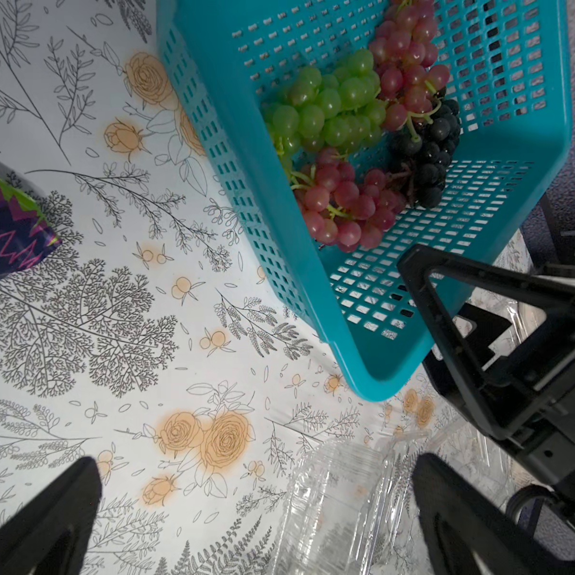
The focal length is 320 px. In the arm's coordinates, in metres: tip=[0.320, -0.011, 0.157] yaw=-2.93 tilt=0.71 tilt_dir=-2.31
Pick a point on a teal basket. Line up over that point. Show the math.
Teal basket: pixel (511, 158)
Where the gripper would land: (130, 354)
Offset right in the image ≈ 0.347 m
Offset up in the image ≈ 0.149 m
Image right, in the arm's axes = (cos(yaw), sin(yaw)) = (cos(-2.93), sin(-2.93)) = (-0.978, -0.210)
Image up, in the arm's axes = (-sin(yaw), cos(yaw)) = (0.210, -0.978)
Move = offset right * image right + offset up * image up = 0.347 * (-0.978, -0.210) + 0.149 * (0.210, -0.978) = (-0.308, -0.219) m
Goal = tip + move = (0.320, -0.011) + (-0.308, -0.219) = (0.012, -0.230) m
Distance to move = sqrt((-0.308)^2 + (-0.219)^2) = 0.378 m
Already lined up (within 0.02 m)? 0.378 >= 0.02, so no
